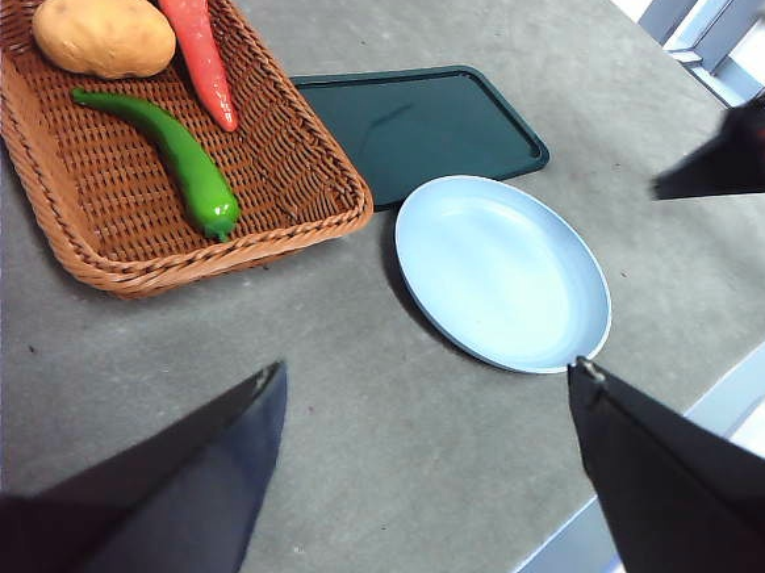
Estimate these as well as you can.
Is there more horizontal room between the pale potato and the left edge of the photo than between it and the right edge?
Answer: No
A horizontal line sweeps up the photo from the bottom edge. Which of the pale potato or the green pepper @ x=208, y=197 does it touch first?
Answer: The green pepper
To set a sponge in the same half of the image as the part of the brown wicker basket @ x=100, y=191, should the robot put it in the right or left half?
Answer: Left
